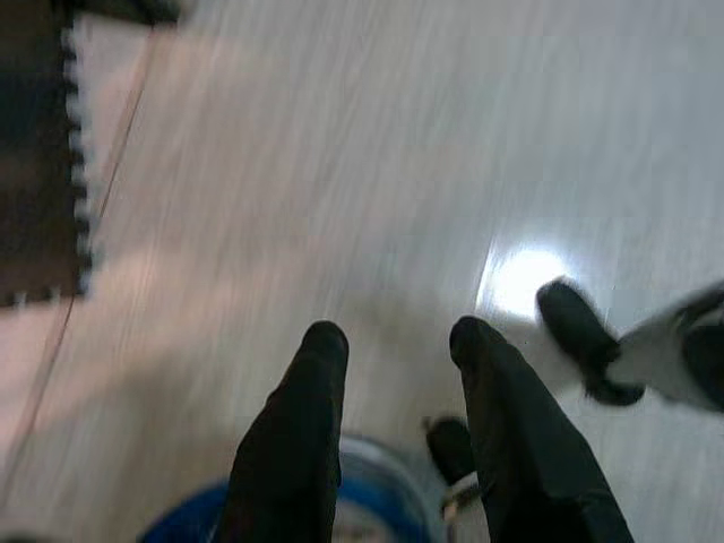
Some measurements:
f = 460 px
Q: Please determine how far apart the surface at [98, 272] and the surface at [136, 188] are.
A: approximately 13.6 centimeters
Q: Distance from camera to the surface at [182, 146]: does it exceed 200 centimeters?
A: no
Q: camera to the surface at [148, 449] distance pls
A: approximately 61.6 centimeters
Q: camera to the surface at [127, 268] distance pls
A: approximately 68.0 centimeters
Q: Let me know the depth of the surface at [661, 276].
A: approximately 61.4 centimeters
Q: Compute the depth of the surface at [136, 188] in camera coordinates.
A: approximately 69.7 centimeters
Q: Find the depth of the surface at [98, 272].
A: approximately 68.3 centimeters
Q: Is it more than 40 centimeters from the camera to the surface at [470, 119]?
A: yes
